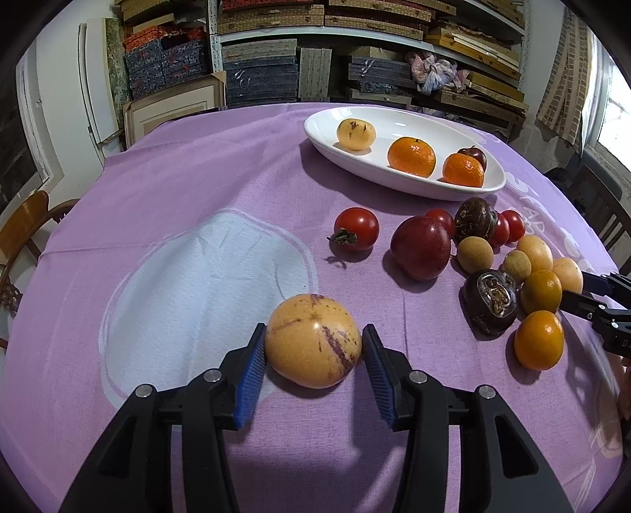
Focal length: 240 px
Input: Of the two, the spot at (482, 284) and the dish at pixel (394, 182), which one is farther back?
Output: The dish at pixel (394, 182)
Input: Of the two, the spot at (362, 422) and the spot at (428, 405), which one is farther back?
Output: The spot at (362, 422)
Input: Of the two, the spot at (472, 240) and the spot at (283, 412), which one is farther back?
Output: The spot at (472, 240)
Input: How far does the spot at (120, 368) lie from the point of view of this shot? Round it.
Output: About 0.10 metres
